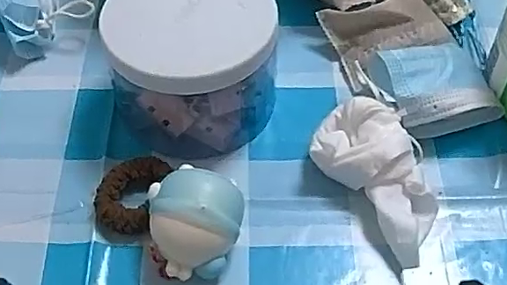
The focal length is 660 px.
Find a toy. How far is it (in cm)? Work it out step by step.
Position in the image: (195, 208)
Opposite edges: (196, 168), (196, 274)
Span in pixels = 274 - 168 = 106 px
True span ≈ 5.3 cm
Depth = focal length · true span / span in pixels = 660 · 5.3 / 106 = 33.0 cm
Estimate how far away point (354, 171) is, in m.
0.353
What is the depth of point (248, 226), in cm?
35.9
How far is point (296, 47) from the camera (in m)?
0.443
